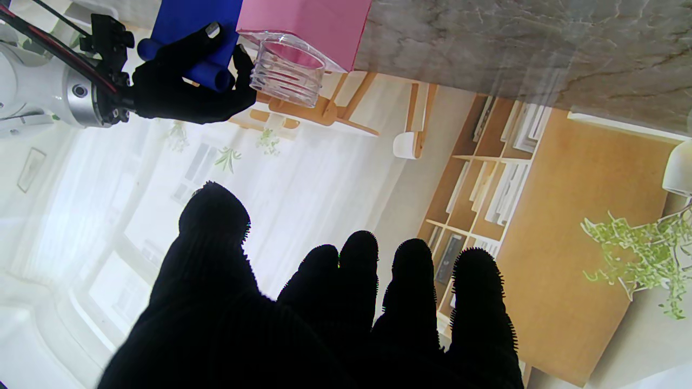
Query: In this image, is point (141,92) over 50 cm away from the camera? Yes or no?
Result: No.
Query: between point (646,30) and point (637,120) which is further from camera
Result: I think point (637,120).
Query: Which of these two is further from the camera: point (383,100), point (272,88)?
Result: Point (383,100), by depth.
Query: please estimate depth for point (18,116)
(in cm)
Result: Roughly 29.1 cm from the viewpoint.
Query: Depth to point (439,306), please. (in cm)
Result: 42.5 cm.
